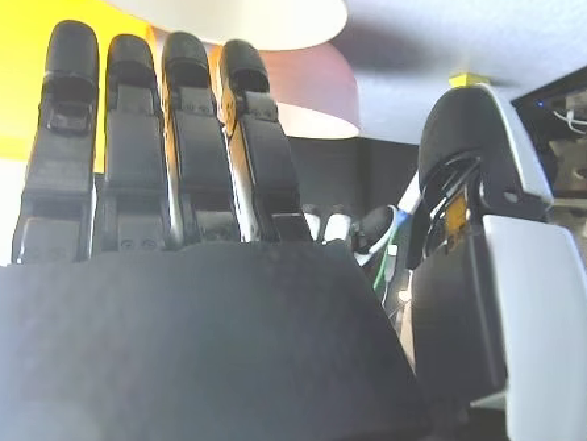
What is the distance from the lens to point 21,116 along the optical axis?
0.198 m

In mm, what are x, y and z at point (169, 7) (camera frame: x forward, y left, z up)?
(215, 64, 110)

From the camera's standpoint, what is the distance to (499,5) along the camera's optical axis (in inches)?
10.45

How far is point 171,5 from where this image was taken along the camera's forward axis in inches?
8.45

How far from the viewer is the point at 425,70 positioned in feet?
1.350

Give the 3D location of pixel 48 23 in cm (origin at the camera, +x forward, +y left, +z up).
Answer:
(20.9, 12.5, 10.1)

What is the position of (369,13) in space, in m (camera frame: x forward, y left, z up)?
(0.307, -0.055, 0.151)

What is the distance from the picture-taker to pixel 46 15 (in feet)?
0.686

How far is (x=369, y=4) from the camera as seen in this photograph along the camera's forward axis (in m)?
0.293

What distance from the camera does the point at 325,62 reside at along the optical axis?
337 mm

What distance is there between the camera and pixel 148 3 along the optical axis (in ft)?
0.678

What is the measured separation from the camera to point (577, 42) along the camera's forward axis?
0.983ft
